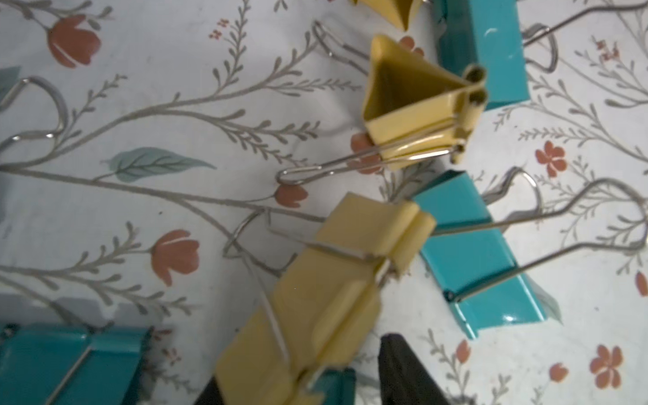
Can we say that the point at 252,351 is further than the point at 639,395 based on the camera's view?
No

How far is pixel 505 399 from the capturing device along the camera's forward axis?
0.388 ft

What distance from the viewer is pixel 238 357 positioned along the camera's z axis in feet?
0.226

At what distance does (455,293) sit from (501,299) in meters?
0.014

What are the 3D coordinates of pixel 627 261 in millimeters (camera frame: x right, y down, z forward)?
(128, 23, 132)

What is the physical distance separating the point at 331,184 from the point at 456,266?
5.1 centimetres

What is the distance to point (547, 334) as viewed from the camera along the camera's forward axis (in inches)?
4.84

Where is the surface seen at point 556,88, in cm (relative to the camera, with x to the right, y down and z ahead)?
(10.0, -4.6, 12.9)

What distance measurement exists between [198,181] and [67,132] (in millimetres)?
42

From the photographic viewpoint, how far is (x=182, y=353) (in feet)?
0.316

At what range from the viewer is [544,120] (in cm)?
12.7

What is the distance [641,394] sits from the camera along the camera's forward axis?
0.429 feet

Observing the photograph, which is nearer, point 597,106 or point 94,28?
point 94,28

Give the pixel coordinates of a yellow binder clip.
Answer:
[328,284]

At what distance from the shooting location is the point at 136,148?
0.095 meters

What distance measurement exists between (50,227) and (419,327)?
0.410 ft

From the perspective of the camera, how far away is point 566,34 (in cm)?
13.1

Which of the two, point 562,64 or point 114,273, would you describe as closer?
point 114,273
